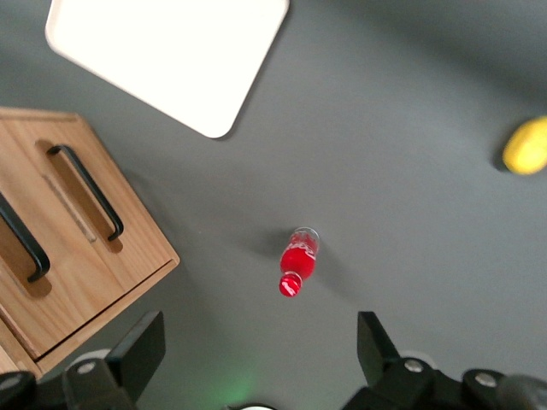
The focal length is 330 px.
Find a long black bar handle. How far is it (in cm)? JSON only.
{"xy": [118, 225], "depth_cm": 51.1}
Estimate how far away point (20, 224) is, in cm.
37.0
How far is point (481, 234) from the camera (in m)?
0.551
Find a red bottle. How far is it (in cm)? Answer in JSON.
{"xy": [297, 262], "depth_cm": 46.9}
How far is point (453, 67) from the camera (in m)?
0.501
